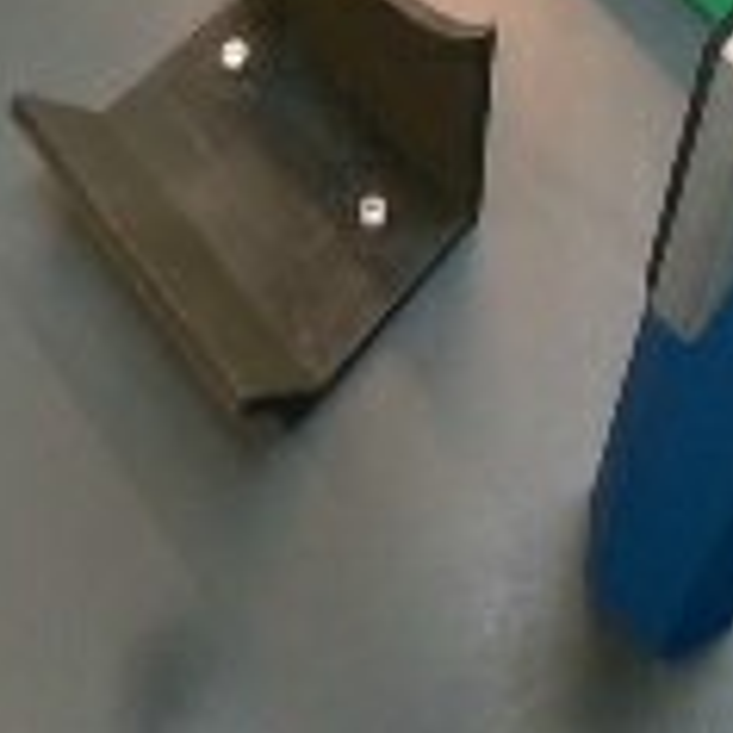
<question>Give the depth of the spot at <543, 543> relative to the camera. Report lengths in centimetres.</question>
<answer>29.8 centimetres</answer>
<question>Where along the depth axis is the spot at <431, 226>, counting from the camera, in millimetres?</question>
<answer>333 millimetres</answer>
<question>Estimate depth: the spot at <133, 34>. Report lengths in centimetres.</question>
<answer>37.7 centimetres</answer>
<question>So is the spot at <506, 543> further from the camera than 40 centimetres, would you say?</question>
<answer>No</answer>
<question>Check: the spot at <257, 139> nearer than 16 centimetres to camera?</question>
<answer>No</answer>
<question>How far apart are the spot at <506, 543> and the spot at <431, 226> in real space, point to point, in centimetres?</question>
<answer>8.6 centimetres</answer>
